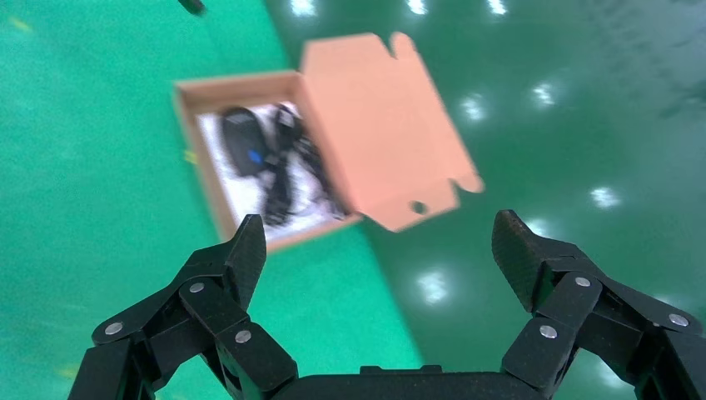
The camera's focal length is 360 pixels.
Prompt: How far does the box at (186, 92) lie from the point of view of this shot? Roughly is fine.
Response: Roughly 50 centimeters from the viewpoint.

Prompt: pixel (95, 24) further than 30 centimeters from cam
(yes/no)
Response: Yes

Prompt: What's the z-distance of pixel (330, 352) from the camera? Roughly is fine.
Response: Somewhere near 51 centimeters.

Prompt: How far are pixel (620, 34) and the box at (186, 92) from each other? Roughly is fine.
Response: 110 centimeters or so.

